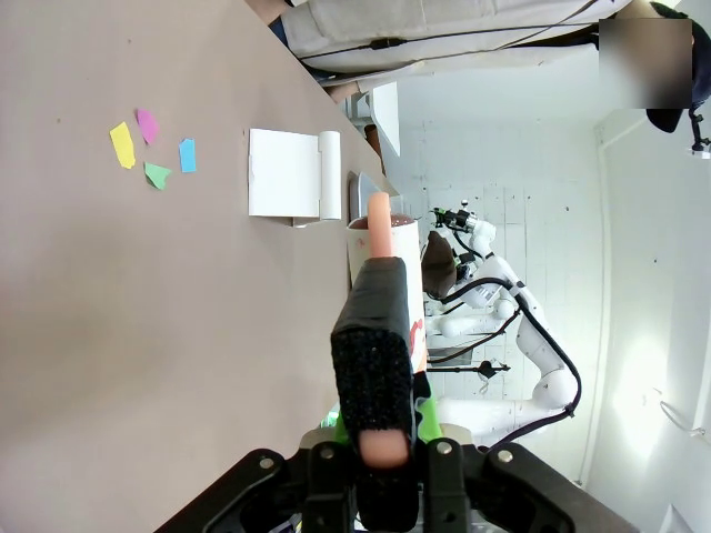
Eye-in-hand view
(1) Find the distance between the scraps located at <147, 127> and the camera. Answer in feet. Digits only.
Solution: 1
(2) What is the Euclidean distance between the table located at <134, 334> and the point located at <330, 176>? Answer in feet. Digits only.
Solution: 1
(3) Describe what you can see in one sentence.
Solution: A sideways view past a black gripper shows a brownish table with a few small colourful pieces and some white items on it, with a person in a light top and a white robot arm beyond.
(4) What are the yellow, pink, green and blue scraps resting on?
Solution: The scraps are resting on the table.
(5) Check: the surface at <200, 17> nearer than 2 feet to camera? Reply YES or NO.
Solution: YES.
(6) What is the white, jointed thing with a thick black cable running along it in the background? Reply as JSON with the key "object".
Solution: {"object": "robot arm"}
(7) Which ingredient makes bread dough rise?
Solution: Yeast
